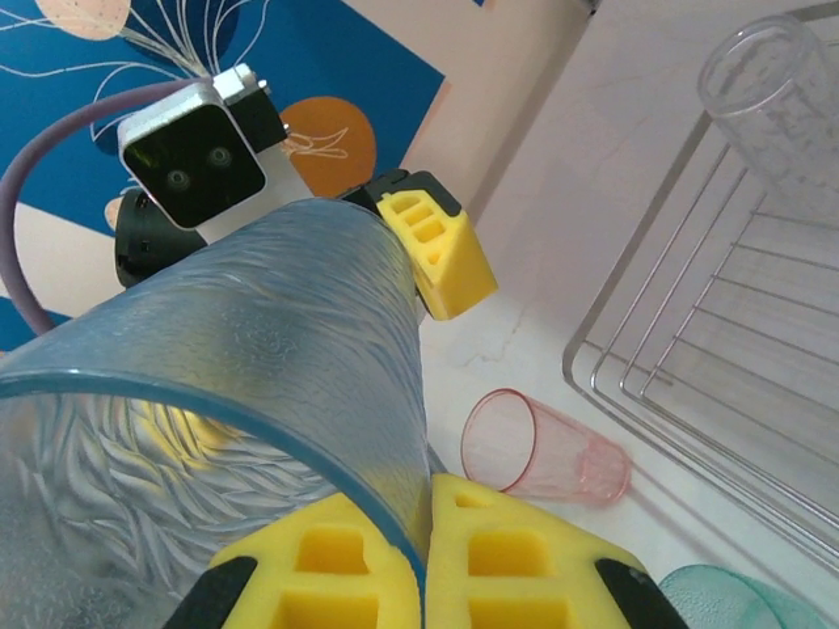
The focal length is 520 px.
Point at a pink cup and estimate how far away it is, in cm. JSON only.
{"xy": [522, 448], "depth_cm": 38.6}
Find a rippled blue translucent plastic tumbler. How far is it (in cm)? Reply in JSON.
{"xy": [243, 387], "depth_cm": 6.3}
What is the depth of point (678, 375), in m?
0.448
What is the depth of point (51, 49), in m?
0.575
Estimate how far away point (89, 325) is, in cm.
6.9
